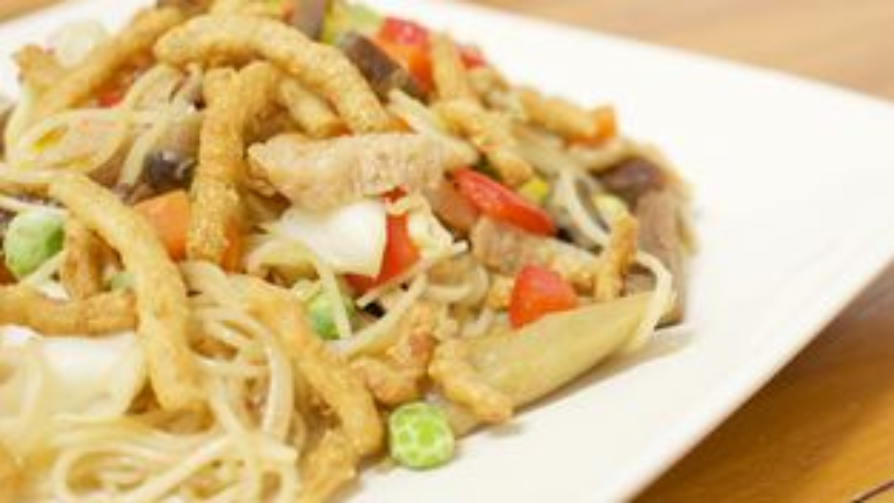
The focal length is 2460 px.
Looking through the camera, the sliced vegetable at (555, 347) is about 459 mm away.
The physical width of the fried tofu strip at (281, 55) comes out to 8 mm.
The breadth of the carrot piece at (178, 227) is about 13 mm.
